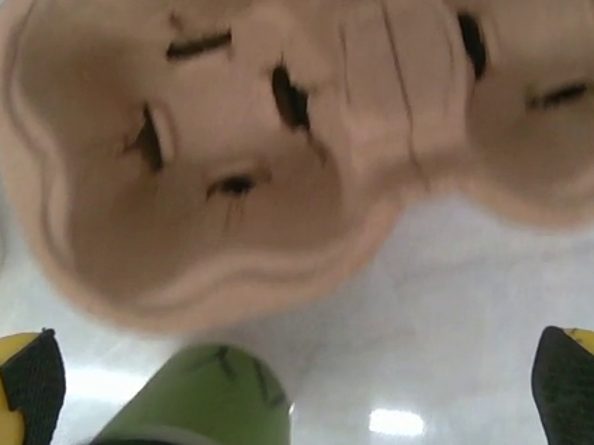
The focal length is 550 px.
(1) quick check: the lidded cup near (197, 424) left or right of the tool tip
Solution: left
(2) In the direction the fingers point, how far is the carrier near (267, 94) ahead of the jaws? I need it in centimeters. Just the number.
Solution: 10.0
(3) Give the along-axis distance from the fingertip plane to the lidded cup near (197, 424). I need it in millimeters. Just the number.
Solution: 51
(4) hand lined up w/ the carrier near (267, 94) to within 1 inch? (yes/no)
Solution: yes
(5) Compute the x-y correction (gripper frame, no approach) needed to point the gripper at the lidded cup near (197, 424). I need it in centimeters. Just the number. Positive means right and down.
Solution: (-3.1, 8.3)
